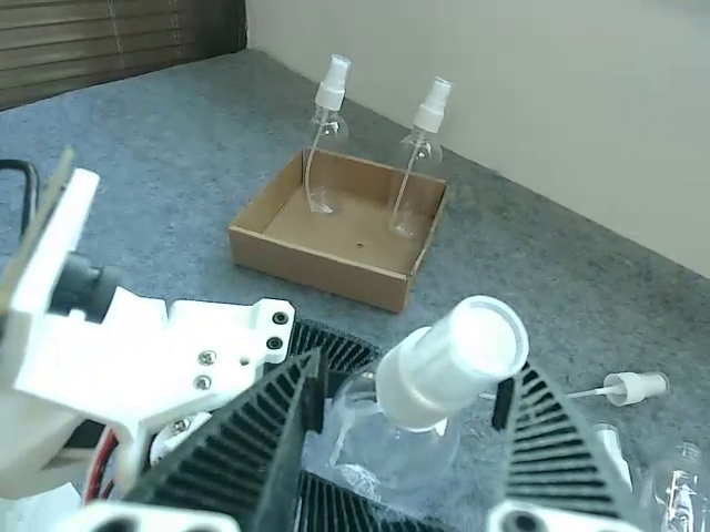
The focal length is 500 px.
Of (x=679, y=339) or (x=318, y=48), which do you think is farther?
(x=318, y=48)

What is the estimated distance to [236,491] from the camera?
0.271 ft

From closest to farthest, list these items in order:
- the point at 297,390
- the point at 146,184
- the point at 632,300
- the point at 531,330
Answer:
1. the point at 297,390
2. the point at 531,330
3. the point at 632,300
4. the point at 146,184

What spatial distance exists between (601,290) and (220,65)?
589 millimetres

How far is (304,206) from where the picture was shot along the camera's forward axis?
49.4 cm

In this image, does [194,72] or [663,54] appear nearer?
[663,54]

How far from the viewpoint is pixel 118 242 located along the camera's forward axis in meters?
0.44

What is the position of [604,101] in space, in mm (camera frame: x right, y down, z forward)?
(219, -154, 466)

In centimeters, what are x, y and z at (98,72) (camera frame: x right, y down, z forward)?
(-35.3, -25.4, 65.6)

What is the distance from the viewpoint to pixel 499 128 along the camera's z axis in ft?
1.82

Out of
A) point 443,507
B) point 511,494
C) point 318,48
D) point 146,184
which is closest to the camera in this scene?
point 511,494

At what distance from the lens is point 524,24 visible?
483 millimetres

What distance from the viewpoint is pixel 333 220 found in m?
0.48

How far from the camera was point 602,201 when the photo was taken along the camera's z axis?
1.677ft

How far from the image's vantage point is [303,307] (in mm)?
401

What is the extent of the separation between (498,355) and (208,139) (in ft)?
1.77

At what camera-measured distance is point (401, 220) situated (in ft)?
1.56

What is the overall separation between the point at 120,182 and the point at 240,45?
401 millimetres

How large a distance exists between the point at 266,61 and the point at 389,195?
410mm

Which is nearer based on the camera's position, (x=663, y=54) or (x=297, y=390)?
(x=297, y=390)

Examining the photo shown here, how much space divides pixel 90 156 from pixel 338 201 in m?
0.27

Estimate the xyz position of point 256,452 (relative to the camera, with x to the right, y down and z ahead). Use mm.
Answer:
(-20, 34, 91)
